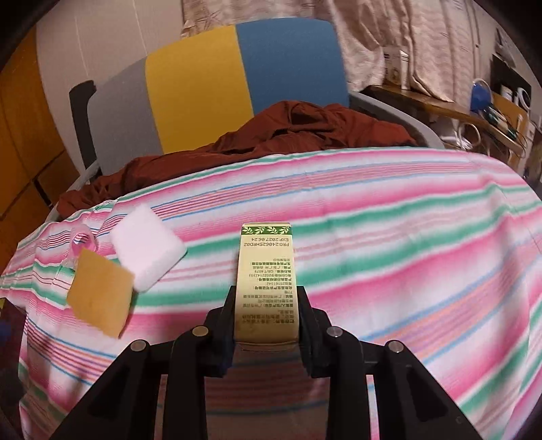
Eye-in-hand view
Verify: point (417, 302) has smaller depth from the camera than point (321, 96). Yes or no?
Yes
From this vantage point, how far off is the striped tabletop at (389, 237)?
Approx. 14.9 centimetres
Quick one: depth of the small yellow box at (267, 288)?
Approx. 10.1 centimetres
